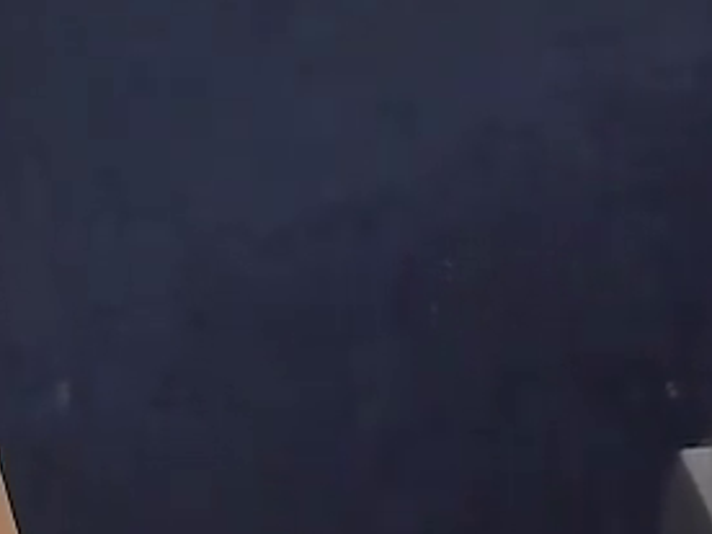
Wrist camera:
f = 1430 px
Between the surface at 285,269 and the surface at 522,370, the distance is 6.1 centimetres.
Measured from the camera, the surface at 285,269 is 33.0 centimetres away.
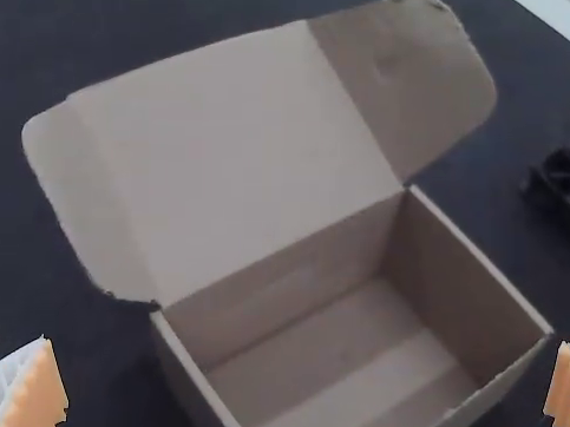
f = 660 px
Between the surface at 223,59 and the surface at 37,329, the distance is 21.4 centimetres.
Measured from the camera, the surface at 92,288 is 42.7 centimetres away.
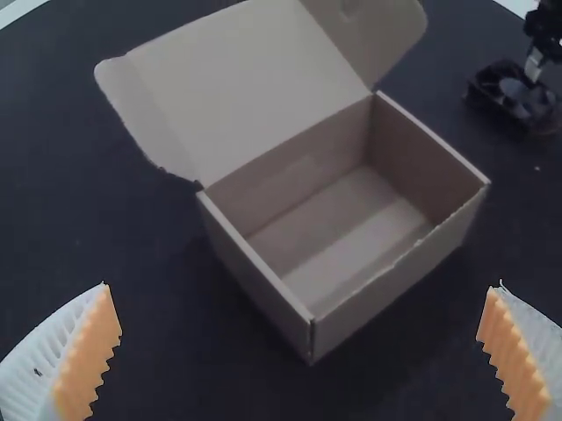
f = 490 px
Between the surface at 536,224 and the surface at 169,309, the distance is 34.2 centimetres.
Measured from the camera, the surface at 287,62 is 36.6 centimetres away.
